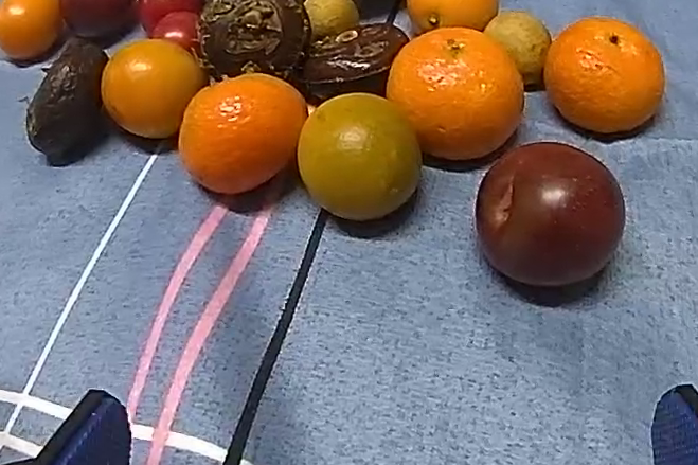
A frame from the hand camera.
Q: If the dark plum were nudged away from the picture's centre line, which way would it travel, left or right?
[A] right
[B] left
A: A
Q: Is the dark plum farther from the left or right edge of the photo?
[A] left
[B] right
A: A
